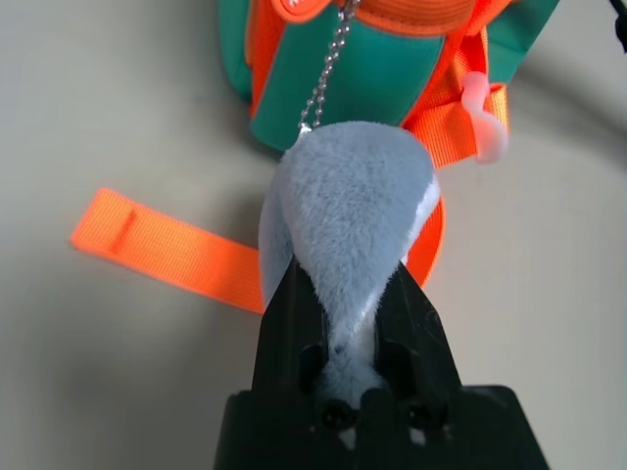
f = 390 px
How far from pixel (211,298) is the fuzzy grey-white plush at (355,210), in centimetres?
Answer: 7.2 centimetres
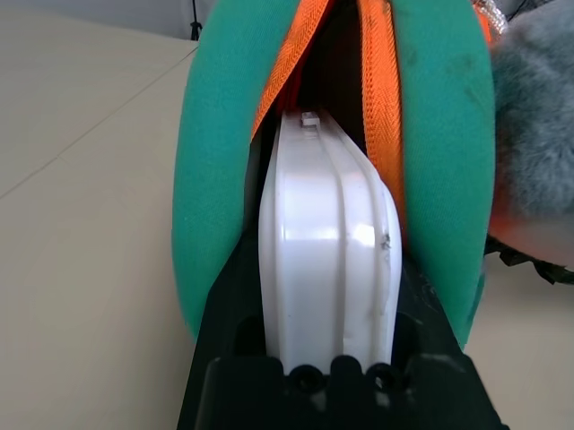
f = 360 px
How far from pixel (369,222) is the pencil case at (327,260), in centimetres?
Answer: 1.1 centimetres
